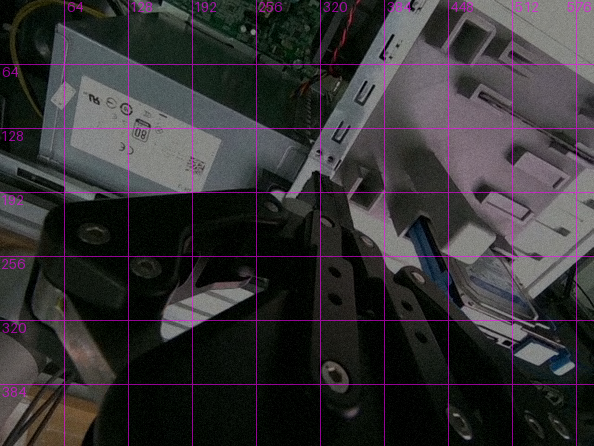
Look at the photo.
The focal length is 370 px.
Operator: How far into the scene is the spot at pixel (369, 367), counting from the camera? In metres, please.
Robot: 0.079 meters.
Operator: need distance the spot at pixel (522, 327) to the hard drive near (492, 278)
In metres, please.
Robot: 0.052 meters.
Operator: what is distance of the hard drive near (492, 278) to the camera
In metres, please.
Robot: 0.317 meters.
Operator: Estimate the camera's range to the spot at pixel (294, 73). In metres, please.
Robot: 0.321 meters.
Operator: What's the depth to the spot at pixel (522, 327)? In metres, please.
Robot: 0.275 meters.
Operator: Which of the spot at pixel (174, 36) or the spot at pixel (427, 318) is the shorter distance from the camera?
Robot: The spot at pixel (427, 318).
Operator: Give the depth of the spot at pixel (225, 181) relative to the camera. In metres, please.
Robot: 0.215 meters.
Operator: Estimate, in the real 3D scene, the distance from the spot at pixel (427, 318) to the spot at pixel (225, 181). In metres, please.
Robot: 0.144 meters.
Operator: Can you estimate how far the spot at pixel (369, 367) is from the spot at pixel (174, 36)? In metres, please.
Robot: 0.260 meters.
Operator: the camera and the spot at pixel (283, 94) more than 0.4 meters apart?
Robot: No.
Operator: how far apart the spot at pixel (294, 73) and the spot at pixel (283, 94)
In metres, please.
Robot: 0.063 meters.
